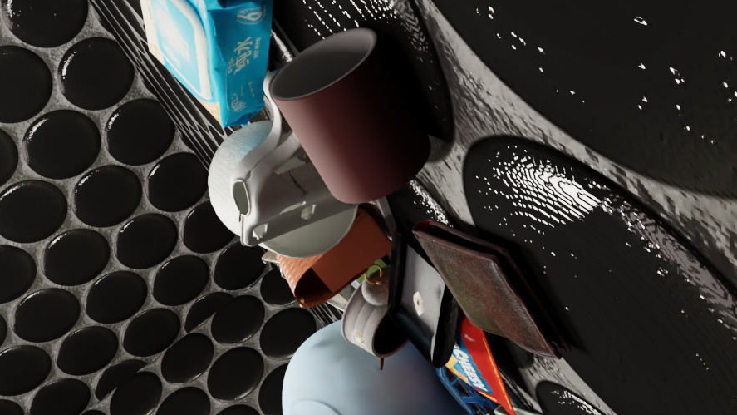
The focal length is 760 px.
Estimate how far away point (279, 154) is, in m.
0.574
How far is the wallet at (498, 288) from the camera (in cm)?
56.1
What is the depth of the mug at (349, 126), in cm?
49.2
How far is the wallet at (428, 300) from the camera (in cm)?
71.5
